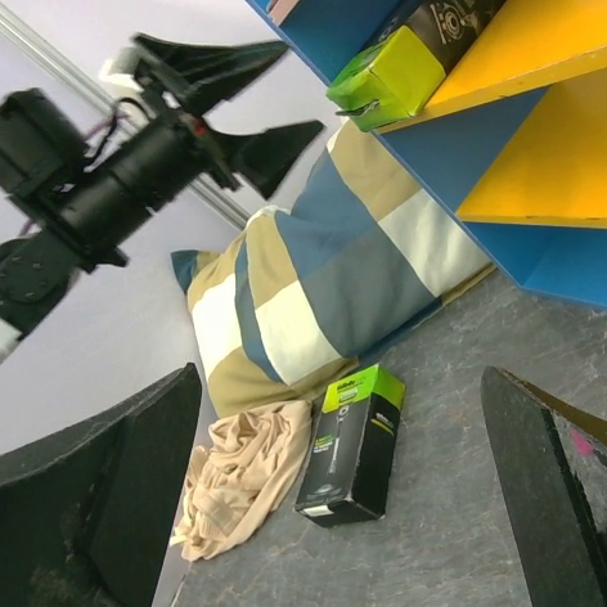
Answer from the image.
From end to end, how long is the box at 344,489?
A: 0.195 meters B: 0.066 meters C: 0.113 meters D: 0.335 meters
A
